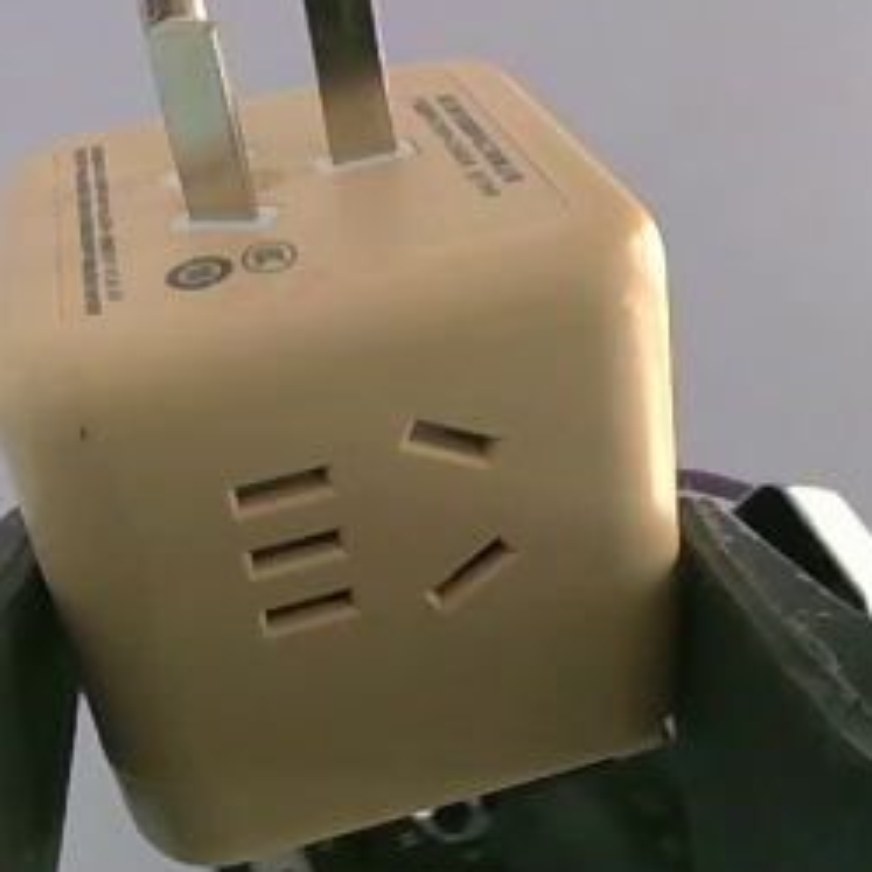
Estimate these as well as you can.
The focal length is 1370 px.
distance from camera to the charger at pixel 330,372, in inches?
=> I'd say 4.3in.
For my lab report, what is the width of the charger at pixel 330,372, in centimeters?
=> Around 5.6cm across.
